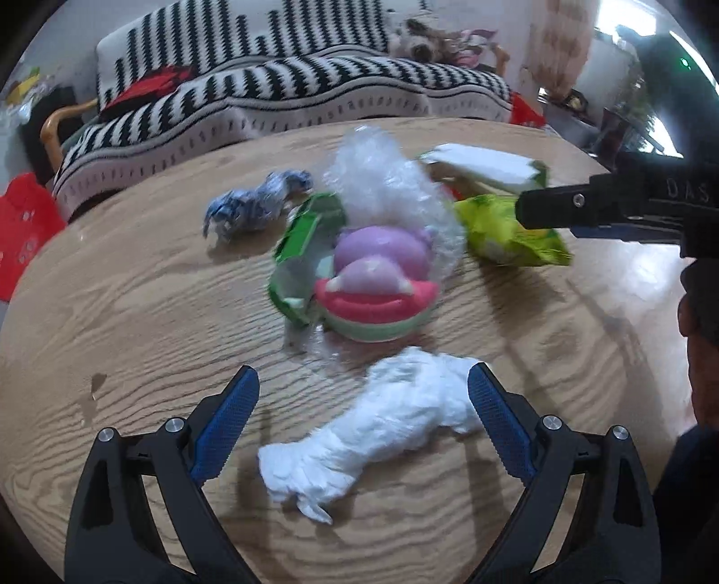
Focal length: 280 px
[INFO] the point at column 349, row 293 depth from viewpoint (metres): 0.120
[INFO] the point at column 401, row 198 distance from viewpoint (metres): 0.143
[INFO] the point at column 430, row 71 distance from the point at column 512, row 411 (metres): 0.954
[INFO] the point at column 512, row 411 distance from viewpoint (metres): 0.077
[INFO] nearer of the point at column 553, row 197 and the point at column 134, row 330: point at column 553, row 197
